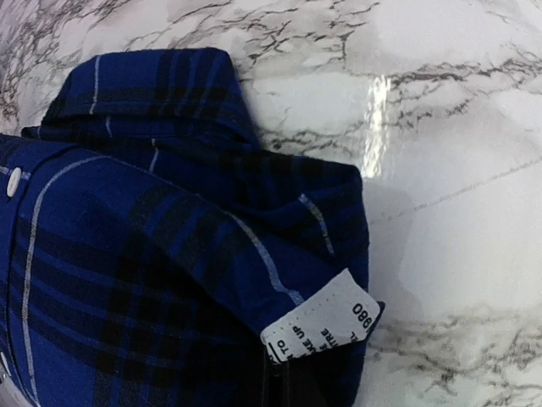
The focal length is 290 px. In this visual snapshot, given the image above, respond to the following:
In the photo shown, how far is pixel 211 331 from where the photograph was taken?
0.095 meters

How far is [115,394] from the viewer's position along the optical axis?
7.3 cm

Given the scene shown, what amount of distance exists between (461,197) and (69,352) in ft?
0.483

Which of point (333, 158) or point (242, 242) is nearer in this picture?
point (242, 242)

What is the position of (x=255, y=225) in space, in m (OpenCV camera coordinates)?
(-0.003, 0.008, 0.089)

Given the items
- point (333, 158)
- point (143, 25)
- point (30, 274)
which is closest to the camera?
point (30, 274)

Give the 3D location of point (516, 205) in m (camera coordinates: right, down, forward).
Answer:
(0.097, 0.002, 0.083)

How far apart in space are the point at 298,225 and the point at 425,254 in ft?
0.166

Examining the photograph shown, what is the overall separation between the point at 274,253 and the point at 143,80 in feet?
0.326

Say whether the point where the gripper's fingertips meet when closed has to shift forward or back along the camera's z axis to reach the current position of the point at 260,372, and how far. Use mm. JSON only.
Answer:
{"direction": "back", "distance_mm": 23}

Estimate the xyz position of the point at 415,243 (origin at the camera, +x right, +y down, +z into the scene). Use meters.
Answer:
(0.056, 0.016, 0.098)

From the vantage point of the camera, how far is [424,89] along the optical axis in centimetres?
9.7

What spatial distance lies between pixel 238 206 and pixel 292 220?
20 mm

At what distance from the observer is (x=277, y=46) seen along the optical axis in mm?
119

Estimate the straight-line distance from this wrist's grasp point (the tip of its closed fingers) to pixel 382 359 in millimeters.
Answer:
49

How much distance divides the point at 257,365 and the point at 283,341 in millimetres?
11

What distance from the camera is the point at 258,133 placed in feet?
0.398

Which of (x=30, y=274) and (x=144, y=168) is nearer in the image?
(x=30, y=274)

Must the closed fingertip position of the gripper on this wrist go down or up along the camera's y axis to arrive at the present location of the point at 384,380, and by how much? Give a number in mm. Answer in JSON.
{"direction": "down", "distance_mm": 23}

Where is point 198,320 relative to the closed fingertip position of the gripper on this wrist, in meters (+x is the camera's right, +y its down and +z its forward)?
(-0.024, -0.011, 0.000)

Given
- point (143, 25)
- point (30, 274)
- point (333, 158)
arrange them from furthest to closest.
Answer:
point (143, 25) → point (333, 158) → point (30, 274)

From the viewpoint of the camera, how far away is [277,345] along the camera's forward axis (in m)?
0.071

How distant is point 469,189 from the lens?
91 millimetres

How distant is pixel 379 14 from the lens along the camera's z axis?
4.02 inches

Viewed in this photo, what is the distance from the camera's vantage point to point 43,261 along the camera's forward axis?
77 mm

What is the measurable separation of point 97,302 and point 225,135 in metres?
0.077

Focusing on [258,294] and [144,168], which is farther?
[144,168]
